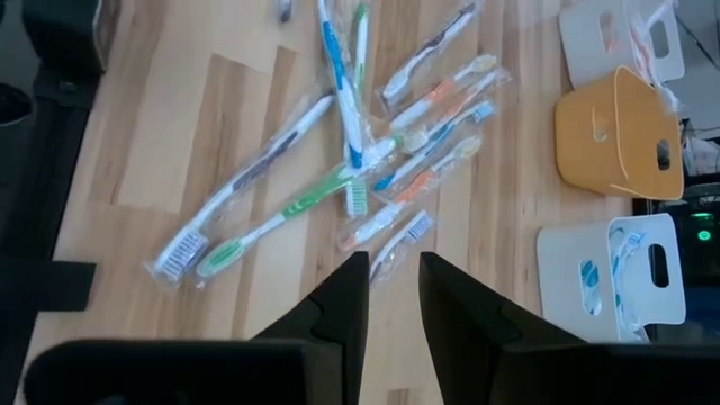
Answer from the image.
more remote of point (249, 89) and point (36, 332): point (249, 89)
3D distance between point (18, 82) and point (249, 89): 0.119 m
estimated depth of point (424, 135): 0.325 m
true distance point (308, 28) to point (108, 296): 0.227 m
point (18, 82) compared to point (568, 309), nearer: point (18, 82)
